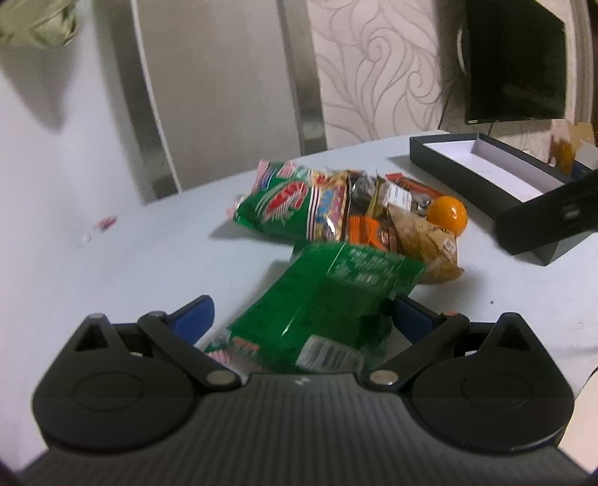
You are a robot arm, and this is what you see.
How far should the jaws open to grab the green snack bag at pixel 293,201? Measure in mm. approx. 98 mm
